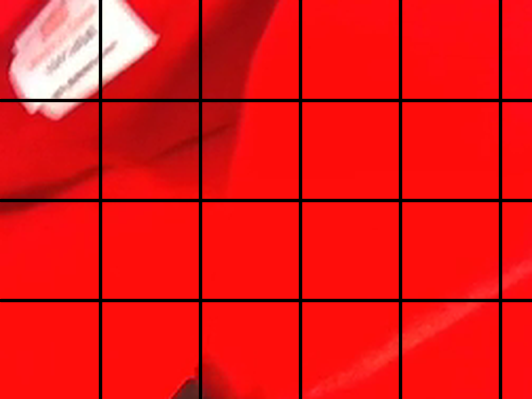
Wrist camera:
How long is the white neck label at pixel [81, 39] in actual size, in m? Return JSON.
{"answer_m": 0.027}
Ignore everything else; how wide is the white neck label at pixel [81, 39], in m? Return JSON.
{"answer_m": 0.018}
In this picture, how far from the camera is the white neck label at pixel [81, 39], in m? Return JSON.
{"answer_m": 0.155}
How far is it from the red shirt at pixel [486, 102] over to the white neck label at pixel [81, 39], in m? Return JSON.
{"answer_m": 0.114}
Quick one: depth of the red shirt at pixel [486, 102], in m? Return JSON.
{"answer_m": 0.217}
